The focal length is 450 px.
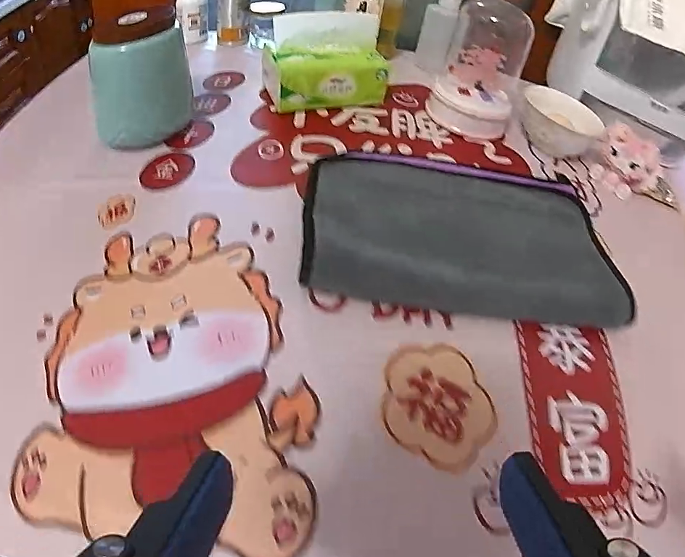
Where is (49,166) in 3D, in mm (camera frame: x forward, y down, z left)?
(408, -136, 323)

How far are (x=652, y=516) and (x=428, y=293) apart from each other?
0.825 ft

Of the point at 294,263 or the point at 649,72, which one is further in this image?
the point at 649,72

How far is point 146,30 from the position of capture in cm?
34.9

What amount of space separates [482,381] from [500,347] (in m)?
0.04

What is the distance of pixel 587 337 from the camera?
340 mm

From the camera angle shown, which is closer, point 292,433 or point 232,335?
point 292,433

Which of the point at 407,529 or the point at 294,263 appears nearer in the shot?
the point at 407,529

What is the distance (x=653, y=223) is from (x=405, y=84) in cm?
38.1

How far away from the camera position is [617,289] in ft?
1.14

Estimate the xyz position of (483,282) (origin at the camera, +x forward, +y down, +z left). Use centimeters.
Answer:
(34.3, 0.1, -11.2)

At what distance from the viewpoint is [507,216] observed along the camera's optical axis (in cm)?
40.6

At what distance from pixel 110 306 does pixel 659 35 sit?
0.68 metres

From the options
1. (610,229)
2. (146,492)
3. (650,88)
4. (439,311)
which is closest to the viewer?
(146,492)

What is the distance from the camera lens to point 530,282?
350mm

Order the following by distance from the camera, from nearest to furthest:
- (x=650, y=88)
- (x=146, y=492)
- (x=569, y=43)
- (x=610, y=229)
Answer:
(x=146, y=492) → (x=610, y=229) → (x=650, y=88) → (x=569, y=43)

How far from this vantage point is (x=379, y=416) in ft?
0.91

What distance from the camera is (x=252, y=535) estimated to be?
22.0 cm

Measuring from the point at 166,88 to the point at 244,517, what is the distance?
0.39 meters

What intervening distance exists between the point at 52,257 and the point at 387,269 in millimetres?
286

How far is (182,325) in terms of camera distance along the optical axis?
30.4 cm

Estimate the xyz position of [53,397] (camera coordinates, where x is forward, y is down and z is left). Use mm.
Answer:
(255, 74, 203)

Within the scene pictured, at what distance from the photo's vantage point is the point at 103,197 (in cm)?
38.1
